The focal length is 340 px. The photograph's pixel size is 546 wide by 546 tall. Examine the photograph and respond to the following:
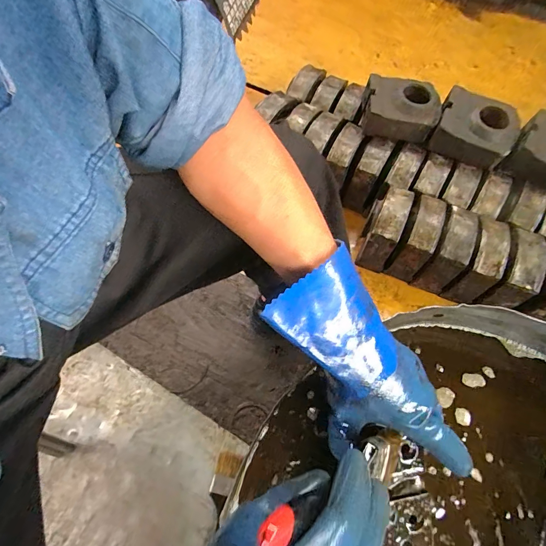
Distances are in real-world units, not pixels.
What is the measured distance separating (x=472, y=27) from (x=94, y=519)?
2.141m

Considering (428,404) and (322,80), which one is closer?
(428,404)

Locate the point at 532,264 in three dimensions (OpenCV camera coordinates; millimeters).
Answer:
(561, -19, 735)

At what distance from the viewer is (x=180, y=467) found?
0.682 meters

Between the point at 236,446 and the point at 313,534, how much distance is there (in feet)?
1.774

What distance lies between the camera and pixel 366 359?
0.291 meters

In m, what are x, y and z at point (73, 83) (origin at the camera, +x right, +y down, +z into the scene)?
(-0.119, -0.114, 0.204)

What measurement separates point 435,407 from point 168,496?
57.9 cm

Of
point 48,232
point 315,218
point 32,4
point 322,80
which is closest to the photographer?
point 32,4

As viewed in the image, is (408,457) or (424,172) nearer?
(408,457)

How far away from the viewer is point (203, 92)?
26.0cm

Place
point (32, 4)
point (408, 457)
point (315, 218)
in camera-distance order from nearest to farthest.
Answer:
point (32, 4) → point (315, 218) → point (408, 457)

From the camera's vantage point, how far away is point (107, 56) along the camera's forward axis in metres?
0.205

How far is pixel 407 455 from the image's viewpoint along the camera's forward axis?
350mm

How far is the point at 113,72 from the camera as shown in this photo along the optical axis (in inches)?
8.33

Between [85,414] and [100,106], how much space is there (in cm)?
72.0

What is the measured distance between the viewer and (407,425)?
0.307m

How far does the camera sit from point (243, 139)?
28.7cm

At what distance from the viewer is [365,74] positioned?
4.494 feet

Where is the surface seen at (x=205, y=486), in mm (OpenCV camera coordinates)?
(-132, 416, 662)

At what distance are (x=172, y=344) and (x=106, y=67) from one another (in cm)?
68.1

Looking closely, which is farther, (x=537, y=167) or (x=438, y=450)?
(x=537, y=167)

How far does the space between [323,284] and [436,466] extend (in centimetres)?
31.7
